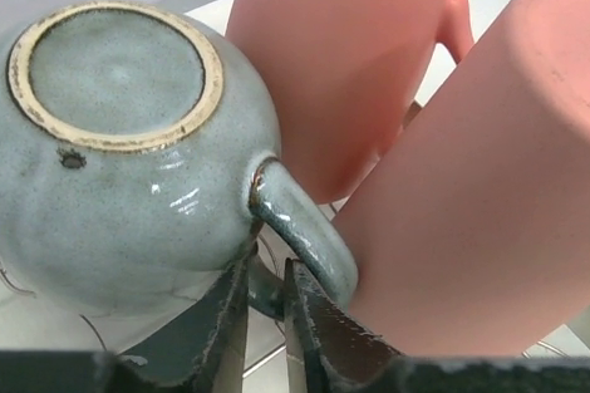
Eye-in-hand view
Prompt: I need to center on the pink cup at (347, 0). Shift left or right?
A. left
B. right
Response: B.

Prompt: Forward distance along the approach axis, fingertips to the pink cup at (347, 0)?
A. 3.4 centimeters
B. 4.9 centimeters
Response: B.

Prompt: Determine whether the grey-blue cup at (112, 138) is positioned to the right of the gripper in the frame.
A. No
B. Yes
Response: A.

